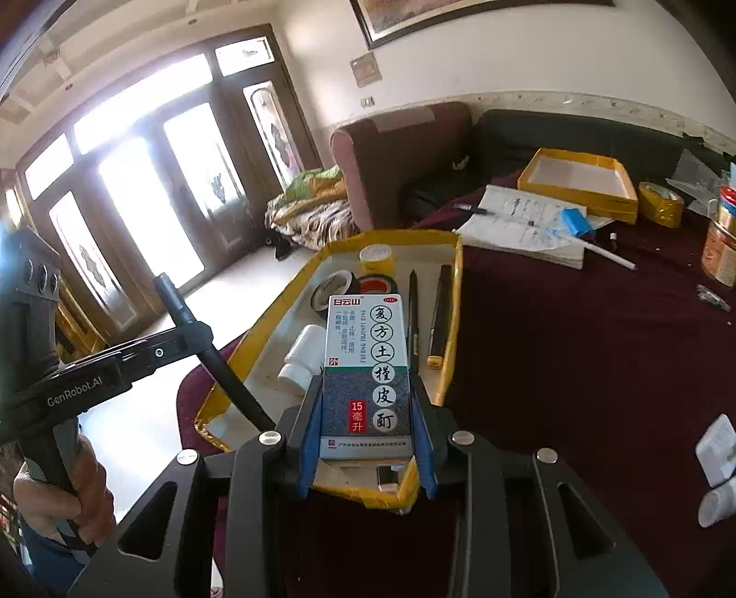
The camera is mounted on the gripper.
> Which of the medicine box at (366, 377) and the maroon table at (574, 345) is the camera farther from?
maroon table
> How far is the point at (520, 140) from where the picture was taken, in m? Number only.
1.156
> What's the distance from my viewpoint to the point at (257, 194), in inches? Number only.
108.8
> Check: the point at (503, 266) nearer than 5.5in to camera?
No
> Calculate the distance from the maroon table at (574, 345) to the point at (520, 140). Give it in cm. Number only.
148.2
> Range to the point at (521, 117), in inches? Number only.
43.7
